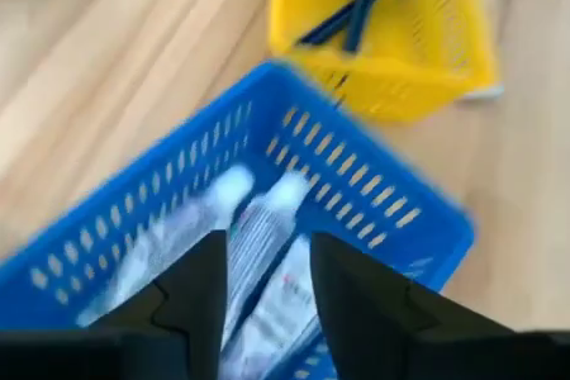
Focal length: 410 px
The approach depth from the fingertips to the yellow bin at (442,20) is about 16.2 cm.
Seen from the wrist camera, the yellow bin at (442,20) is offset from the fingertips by 11.3 cm to the right.
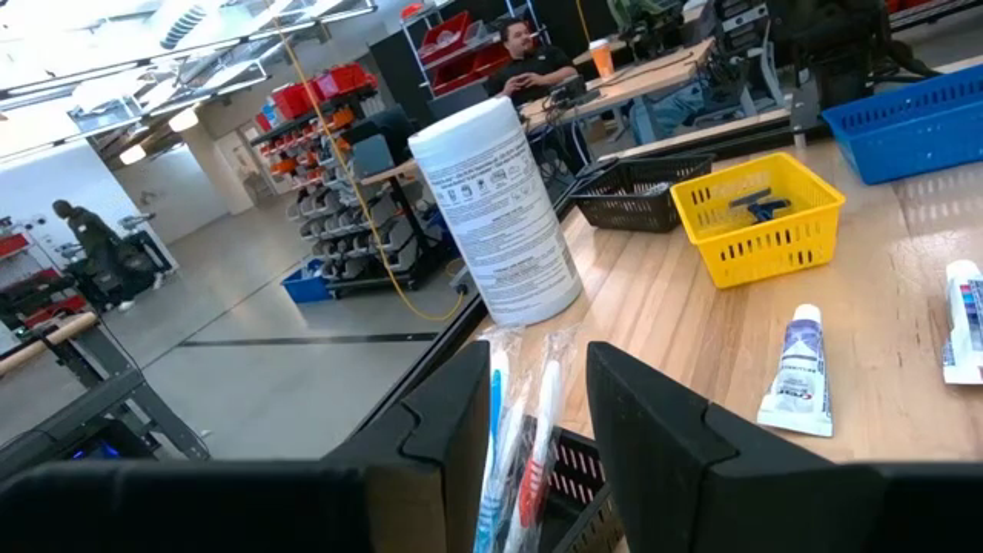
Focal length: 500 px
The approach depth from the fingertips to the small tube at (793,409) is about 14.9 cm.
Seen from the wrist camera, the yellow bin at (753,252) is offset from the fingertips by 19.8 cm to the right.
